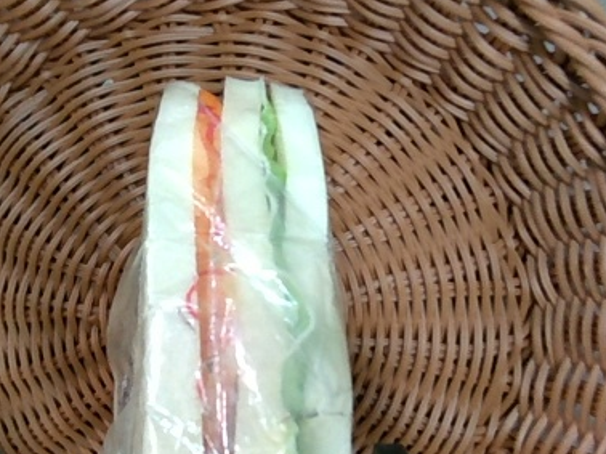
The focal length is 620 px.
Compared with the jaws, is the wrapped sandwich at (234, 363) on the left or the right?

I'm going with right.

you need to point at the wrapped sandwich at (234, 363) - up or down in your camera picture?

Shift up.

